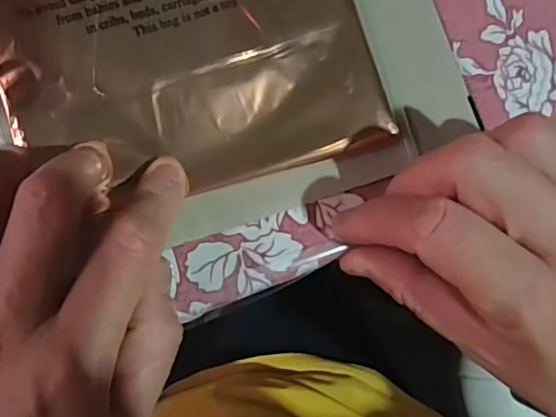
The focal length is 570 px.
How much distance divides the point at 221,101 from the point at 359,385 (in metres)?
0.276

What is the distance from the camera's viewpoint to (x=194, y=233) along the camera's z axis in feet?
0.688

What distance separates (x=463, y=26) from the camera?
238 millimetres

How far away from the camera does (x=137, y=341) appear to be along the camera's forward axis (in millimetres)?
181

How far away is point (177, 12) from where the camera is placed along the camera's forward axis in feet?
0.673

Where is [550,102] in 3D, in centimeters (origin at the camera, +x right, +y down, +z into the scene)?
(10.6, -4.3, 24.3)

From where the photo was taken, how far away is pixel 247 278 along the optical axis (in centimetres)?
21.3

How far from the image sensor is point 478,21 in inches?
9.44

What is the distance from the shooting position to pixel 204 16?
20.7cm

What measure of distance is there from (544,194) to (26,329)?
0.153 m

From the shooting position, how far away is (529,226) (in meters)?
0.179

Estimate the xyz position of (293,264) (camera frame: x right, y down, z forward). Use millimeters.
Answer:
(4, 20, 217)

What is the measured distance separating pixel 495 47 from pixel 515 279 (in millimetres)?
109

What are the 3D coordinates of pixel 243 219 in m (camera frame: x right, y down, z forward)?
(-0.015, 0.003, 0.214)

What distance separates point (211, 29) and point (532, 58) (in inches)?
5.15

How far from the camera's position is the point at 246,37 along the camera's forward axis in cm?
21.0
